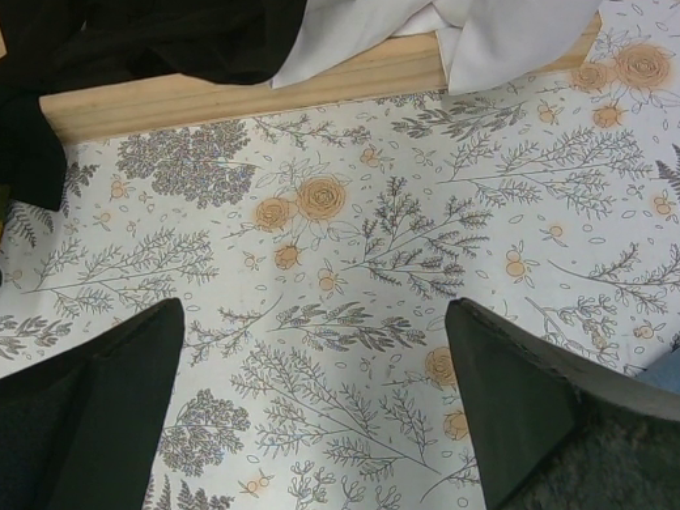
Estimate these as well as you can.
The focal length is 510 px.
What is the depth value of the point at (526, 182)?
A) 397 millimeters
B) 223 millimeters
A
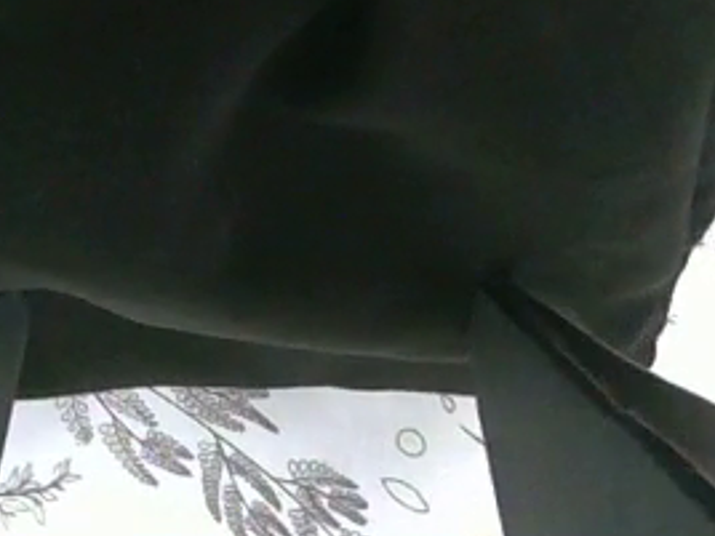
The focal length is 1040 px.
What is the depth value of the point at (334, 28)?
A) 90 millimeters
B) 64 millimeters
A
